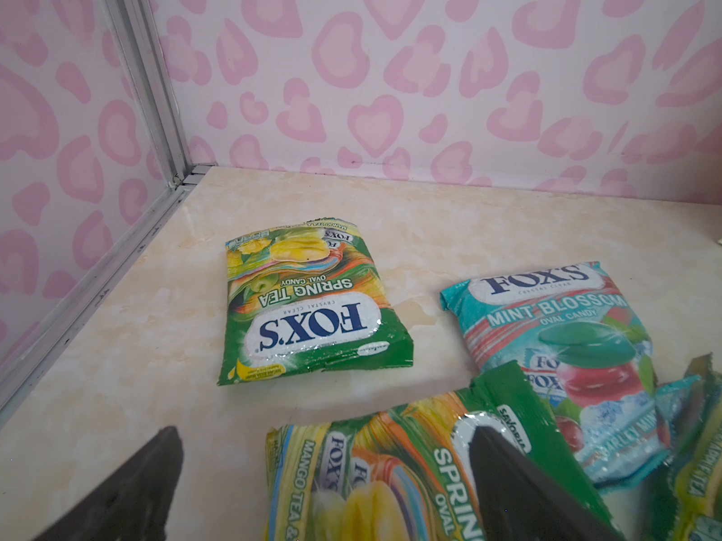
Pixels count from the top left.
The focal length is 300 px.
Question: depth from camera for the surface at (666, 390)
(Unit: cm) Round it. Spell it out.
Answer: twenty-one centimetres

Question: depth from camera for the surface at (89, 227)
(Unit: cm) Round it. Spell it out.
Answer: thirty-one centimetres

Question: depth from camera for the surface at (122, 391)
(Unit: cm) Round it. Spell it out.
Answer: nineteen centimetres

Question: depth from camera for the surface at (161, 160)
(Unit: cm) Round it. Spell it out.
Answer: forty-one centimetres

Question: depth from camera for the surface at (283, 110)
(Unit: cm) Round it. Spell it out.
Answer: forty centimetres

